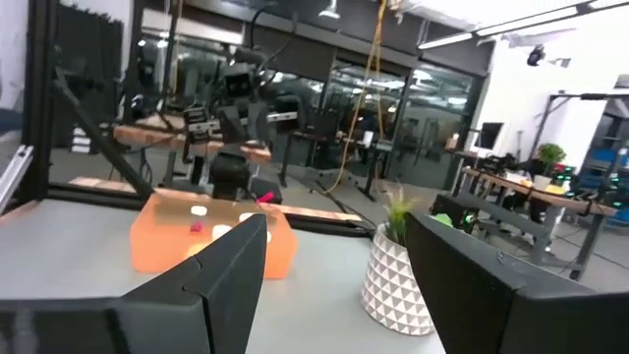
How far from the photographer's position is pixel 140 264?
18.20 inches

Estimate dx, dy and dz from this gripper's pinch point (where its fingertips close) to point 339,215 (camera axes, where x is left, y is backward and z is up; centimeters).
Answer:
(-6.4, -78.3, -9.6)

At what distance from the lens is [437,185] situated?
5.143 metres

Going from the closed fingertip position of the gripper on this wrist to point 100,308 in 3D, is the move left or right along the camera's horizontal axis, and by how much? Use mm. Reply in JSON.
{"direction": "left", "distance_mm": 34}

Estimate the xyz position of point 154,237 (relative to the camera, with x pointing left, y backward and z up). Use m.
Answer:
(0.224, -0.453, -0.089)

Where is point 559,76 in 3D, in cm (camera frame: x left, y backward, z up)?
(-337.2, -432.4, 134.0)

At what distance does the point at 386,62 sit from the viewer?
15.391 ft

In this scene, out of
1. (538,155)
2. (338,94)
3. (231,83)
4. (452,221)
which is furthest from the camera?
(338,94)

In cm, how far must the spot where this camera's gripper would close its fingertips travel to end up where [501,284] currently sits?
5.4

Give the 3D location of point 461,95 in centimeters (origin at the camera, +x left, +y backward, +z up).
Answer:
(-232.2, -497.9, 122.8)

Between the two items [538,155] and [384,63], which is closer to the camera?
[538,155]

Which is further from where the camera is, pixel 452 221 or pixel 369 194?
pixel 369 194

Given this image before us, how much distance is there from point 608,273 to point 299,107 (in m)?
4.127

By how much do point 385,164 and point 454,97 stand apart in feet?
4.921

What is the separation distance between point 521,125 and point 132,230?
534.2 cm

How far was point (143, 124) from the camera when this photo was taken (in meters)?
1.787

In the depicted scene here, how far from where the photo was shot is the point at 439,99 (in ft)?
16.166

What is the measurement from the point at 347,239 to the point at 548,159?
2916 mm

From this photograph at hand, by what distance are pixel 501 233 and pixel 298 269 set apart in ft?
11.526

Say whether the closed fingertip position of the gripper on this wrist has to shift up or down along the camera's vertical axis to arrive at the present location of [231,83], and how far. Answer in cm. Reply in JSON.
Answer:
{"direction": "up", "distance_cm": 16.2}

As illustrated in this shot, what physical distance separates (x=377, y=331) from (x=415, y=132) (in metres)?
4.834

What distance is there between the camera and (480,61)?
4.923 meters

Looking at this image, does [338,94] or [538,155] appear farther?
[338,94]

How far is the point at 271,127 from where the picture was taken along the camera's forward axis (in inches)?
20.92

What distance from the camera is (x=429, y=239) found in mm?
88

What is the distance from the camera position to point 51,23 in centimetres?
57.5

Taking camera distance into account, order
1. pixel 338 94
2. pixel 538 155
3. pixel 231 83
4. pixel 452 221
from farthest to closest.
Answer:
pixel 338 94 > pixel 452 221 > pixel 538 155 > pixel 231 83
